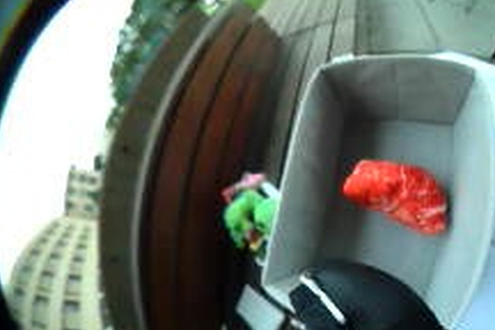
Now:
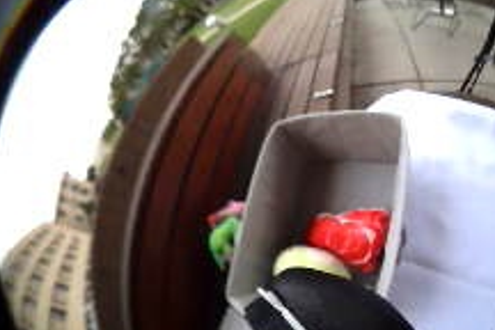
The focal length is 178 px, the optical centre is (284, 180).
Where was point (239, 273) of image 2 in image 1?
[276, 255]
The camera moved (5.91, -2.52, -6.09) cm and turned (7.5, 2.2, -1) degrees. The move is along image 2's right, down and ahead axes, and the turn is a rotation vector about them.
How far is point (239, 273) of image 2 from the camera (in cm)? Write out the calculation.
Same point in image 1: (276, 255)
Lens distortion: too large to triangulate
Depth ≈ 31.6 cm
